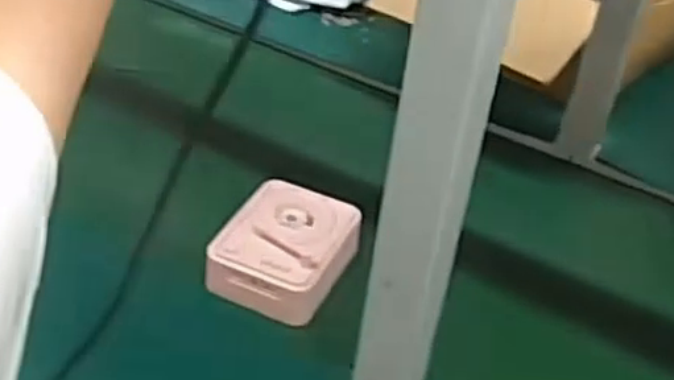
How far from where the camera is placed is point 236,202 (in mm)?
748

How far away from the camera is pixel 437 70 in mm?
443

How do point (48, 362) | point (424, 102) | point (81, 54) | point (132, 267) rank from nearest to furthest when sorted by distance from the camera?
point (81, 54) < point (424, 102) < point (48, 362) < point (132, 267)

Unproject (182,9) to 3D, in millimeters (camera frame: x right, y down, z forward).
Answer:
(-201, -235, 1104)

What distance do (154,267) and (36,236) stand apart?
1.651 feet

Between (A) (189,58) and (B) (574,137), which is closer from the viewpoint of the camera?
(B) (574,137)

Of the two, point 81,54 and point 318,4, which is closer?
point 81,54

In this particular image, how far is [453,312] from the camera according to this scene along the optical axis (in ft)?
2.489

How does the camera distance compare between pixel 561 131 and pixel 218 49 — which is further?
pixel 218 49

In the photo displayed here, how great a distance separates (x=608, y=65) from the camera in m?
0.853

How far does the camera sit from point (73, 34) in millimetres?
235

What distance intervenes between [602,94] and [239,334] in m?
0.434

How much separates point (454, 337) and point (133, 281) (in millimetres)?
278

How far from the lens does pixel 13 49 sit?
21.8 centimetres

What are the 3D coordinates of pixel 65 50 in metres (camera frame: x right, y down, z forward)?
(-0.075, -0.038, 0.232)

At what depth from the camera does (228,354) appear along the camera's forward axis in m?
0.721

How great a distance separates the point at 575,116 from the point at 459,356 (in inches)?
11.74

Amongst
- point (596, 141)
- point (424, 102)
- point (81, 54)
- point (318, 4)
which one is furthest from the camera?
point (318, 4)

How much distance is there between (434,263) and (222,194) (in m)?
0.277

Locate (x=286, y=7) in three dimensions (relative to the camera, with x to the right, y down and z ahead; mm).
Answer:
(-64, -232, 1084)

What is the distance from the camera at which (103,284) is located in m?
0.672

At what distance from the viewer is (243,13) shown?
1.130m

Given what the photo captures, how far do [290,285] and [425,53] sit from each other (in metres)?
0.291
